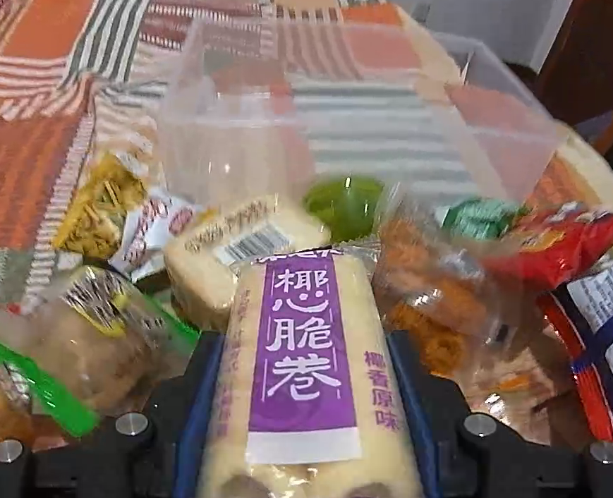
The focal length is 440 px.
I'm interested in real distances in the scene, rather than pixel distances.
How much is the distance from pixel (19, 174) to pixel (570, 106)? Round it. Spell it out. Two hundred thirty-three centimetres.
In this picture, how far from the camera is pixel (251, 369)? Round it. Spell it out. Nine centimetres.
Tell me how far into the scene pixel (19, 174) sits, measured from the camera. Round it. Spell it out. Twenty-eight centimetres.
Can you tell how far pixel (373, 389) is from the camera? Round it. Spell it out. Nine centimetres.
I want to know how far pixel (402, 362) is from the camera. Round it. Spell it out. Ten centimetres.
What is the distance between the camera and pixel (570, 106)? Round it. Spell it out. One hundred eighty-five centimetres.
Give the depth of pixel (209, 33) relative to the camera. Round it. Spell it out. Thirty-one centimetres.
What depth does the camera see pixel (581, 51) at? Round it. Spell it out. One hundred seventy centimetres.
